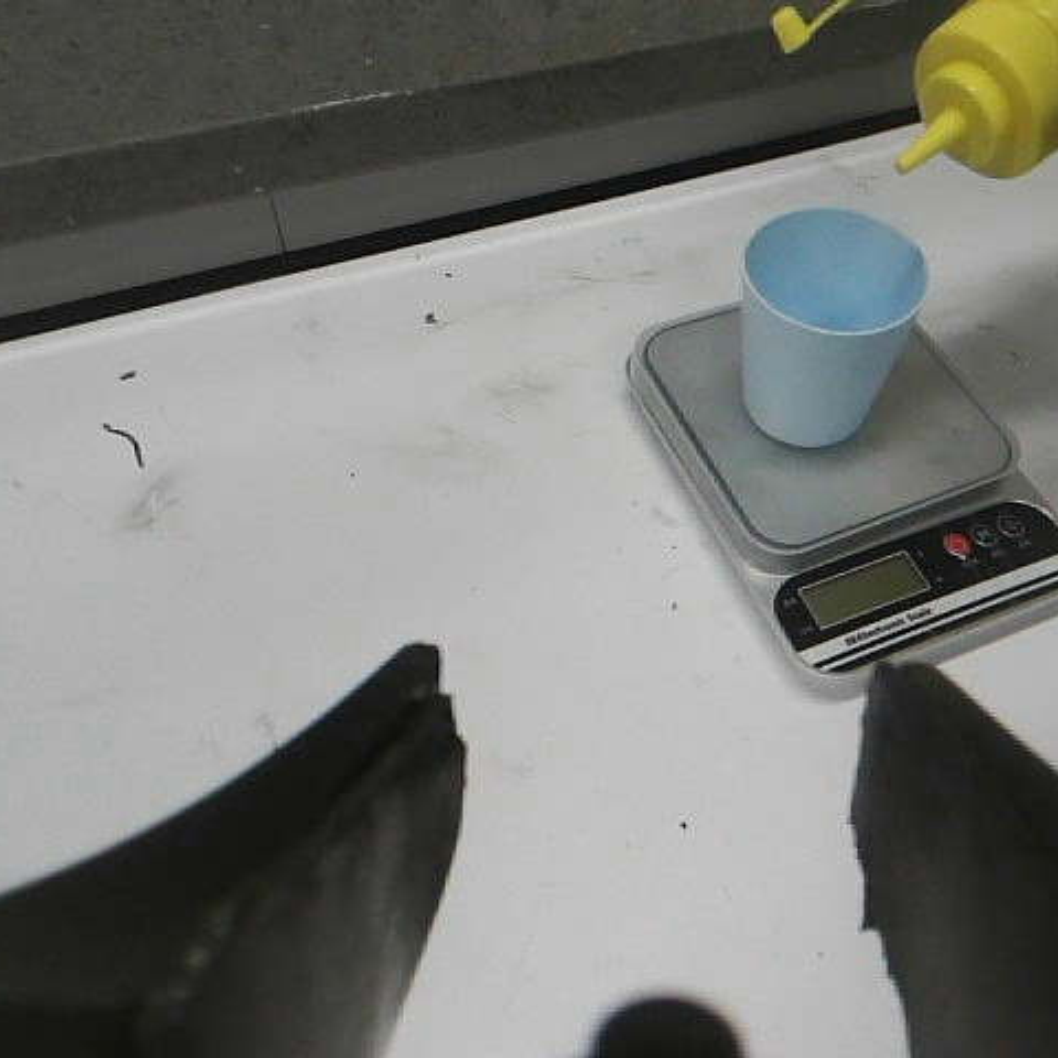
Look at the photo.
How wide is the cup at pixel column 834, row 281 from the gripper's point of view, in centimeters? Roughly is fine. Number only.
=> 7
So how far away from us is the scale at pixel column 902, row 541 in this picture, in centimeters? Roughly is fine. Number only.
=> 47
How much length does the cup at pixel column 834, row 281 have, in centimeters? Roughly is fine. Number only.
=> 10
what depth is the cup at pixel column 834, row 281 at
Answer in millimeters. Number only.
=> 469
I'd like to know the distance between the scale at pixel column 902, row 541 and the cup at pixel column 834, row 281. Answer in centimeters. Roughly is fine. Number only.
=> 12
